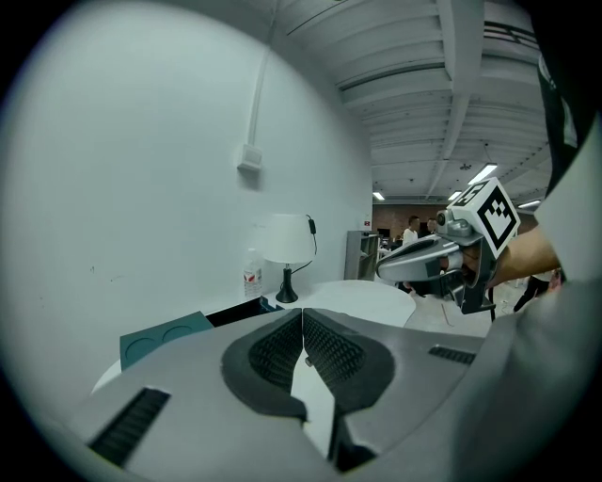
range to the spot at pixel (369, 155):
1.778 m.
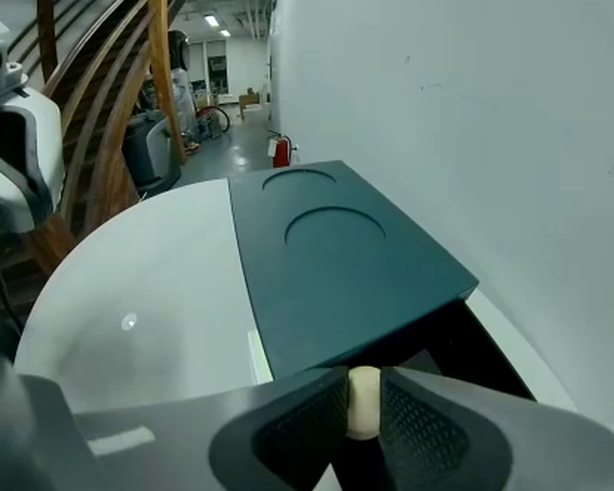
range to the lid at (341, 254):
0.162 m.
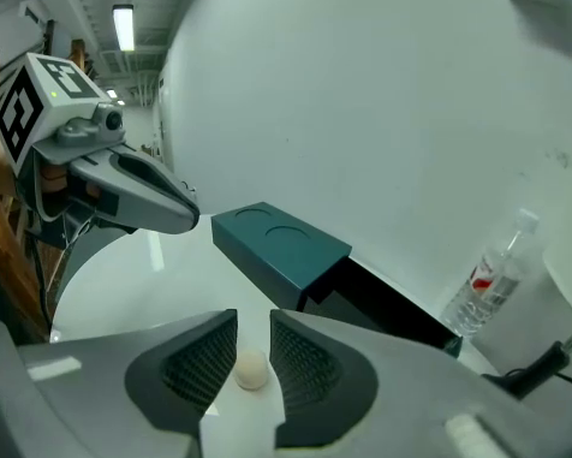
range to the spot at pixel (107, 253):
0.281 m.
